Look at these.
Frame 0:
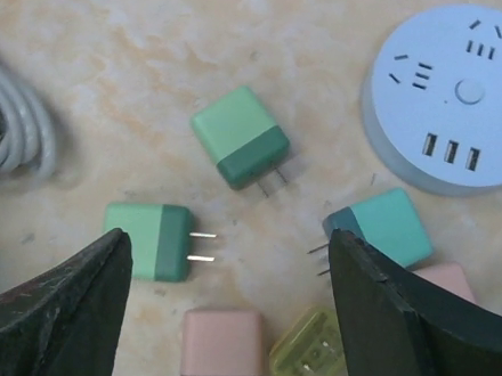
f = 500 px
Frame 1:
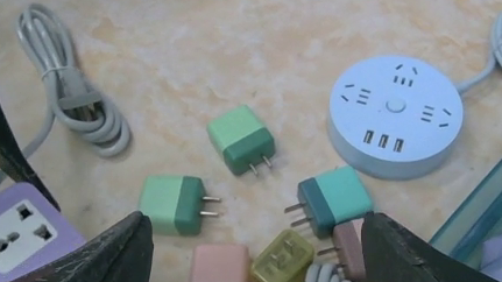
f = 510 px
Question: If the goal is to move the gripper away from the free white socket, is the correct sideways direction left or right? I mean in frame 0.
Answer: left

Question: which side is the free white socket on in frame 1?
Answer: right

